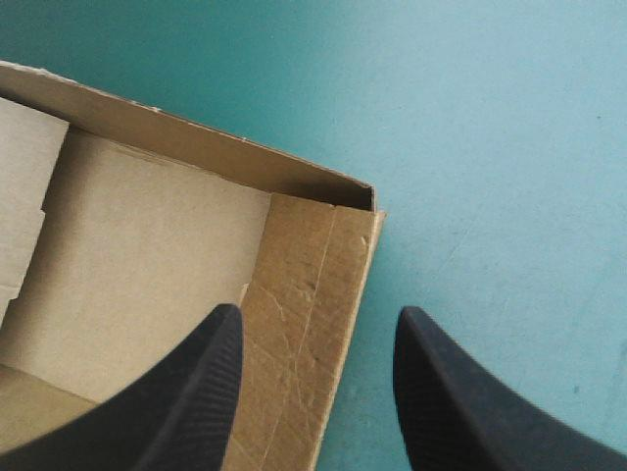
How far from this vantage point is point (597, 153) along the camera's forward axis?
0.31 metres

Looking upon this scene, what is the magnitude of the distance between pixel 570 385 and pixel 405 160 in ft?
0.57

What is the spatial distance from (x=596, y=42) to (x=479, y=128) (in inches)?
3.67

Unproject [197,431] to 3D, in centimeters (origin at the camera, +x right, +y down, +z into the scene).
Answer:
(-1.9, 3.7, 8.2)

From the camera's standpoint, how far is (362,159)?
33.1cm

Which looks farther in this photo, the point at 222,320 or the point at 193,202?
the point at 193,202

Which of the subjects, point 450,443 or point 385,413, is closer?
point 450,443

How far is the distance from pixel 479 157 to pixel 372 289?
11.3 centimetres

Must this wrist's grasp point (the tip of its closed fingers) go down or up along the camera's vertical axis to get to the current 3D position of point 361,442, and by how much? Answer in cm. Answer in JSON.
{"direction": "down", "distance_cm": 11.4}

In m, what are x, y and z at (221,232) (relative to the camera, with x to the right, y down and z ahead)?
(-0.062, 0.013, 0.332)

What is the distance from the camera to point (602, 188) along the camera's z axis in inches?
12.24

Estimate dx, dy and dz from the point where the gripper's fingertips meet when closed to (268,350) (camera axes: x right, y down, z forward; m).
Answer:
(-0.024, 0.039, 0.127)

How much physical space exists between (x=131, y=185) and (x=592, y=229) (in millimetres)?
308

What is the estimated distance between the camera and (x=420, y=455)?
0.10 metres

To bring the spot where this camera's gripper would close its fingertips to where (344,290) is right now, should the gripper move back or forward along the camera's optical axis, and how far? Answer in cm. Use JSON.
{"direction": "forward", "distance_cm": 8.3}

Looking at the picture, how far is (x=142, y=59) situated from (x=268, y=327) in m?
0.22

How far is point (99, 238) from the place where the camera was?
0.34m

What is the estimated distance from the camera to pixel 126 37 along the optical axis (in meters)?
0.36

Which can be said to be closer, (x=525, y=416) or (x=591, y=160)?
(x=525, y=416)

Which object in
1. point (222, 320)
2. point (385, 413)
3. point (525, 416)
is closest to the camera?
point (525, 416)

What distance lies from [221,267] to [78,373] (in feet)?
0.40

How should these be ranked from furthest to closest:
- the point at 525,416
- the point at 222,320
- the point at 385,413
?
the point at 385,413 > the point at 222,320 > the point at 525,416

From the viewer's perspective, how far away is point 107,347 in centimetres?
33.3

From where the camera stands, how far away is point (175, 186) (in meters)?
0.34

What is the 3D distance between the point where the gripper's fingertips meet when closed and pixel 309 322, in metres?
0.10

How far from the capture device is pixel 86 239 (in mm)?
343

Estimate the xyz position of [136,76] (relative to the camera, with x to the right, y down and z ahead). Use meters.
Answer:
(-0.129, -0.100, 0.357)
